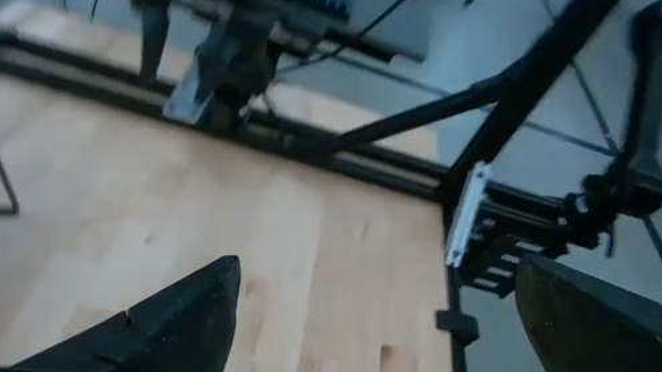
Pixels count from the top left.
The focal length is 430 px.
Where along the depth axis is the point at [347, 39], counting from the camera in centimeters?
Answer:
The distance between the lens and the point at [347, 39] is 82.2 centimeters.
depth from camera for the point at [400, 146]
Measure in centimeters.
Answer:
The camera is separated from the point at [400, 146] by 72.6 centimeters.
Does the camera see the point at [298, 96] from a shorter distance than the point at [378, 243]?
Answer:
no
